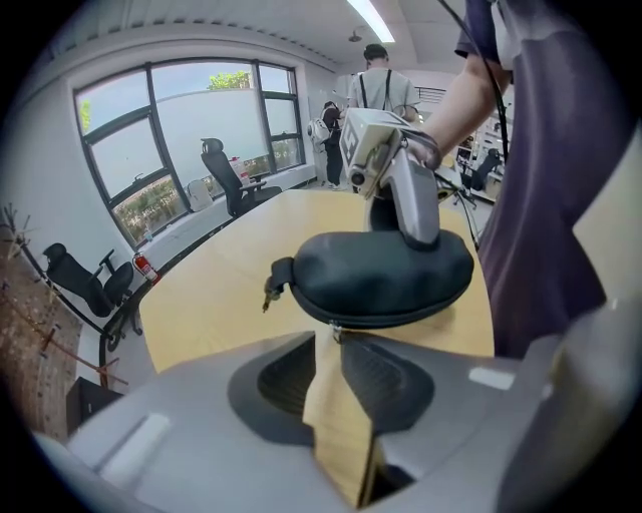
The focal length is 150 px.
> Range to pixel [349, 130]?
15.5 centimetres.
> What's the additional depth of pixel [271, 124] compared with pixel [262, 290]?
188.1 centimetres.
> Please give distance of pixel [420, 284] from pixel [248, 244].
32.6 centimetres.
> distance camera pixel [255, 166]
223.8 centimetres.
> What depth would a depth sensor at the camera report for pixel [248, 244]?
31.2 centimetres.
> How far does pixel [271, 124] sit from pixel [201, 293]?
314.1 centimetres.
